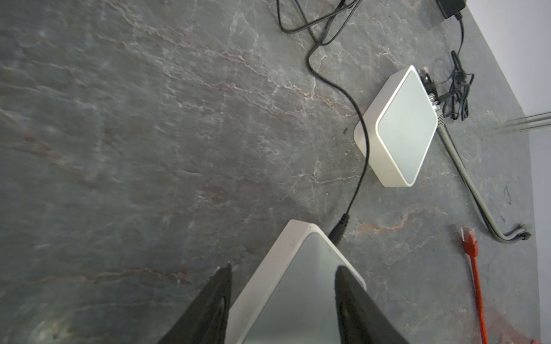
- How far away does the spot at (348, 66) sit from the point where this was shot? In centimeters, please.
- 18.2 cm
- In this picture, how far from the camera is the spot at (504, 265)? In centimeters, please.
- 35.1 cm
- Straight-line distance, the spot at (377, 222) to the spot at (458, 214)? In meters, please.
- 0.183 m
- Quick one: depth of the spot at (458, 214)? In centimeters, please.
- 27.2 cm
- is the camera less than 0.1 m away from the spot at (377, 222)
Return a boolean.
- false
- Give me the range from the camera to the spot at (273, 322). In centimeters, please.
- 10.0 cm
